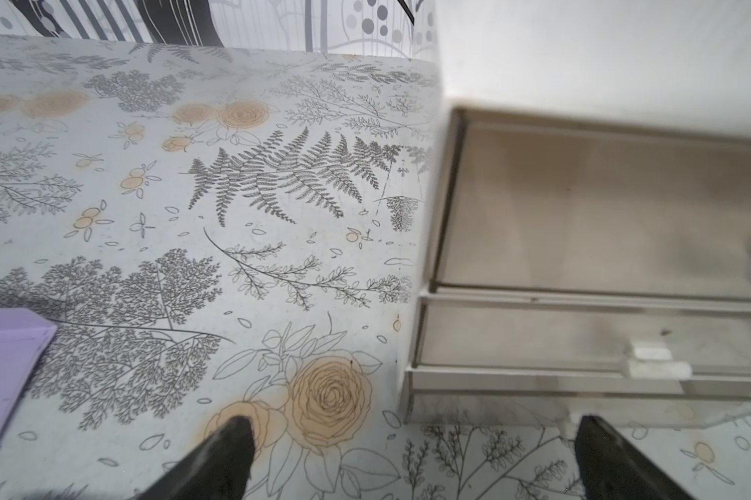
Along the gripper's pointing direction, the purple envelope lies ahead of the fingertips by 0.062 meters.
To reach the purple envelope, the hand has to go left.
